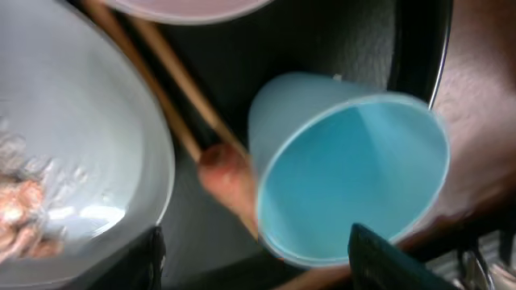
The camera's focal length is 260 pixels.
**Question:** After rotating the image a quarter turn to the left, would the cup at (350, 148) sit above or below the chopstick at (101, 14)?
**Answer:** Above.

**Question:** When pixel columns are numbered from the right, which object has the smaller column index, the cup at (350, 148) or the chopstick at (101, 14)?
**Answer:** The cup.

